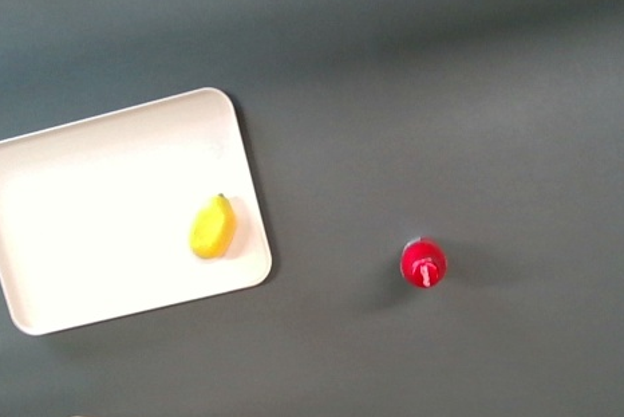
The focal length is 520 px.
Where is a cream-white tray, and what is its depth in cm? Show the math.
Location: (75, 229)
Endpoints: (95, 117), (145, 312)
Apparent size = sqrt((145 - 95)**2 + (312 - 117)**2) = 201 px
Physical size ~ 26.8 cm
Depth = focal length * physical size / apparent size = 520 * 26.8 / 201 = 69.3 cm
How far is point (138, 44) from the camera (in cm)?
67.0
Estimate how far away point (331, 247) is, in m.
0.688
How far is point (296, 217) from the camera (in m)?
0.686
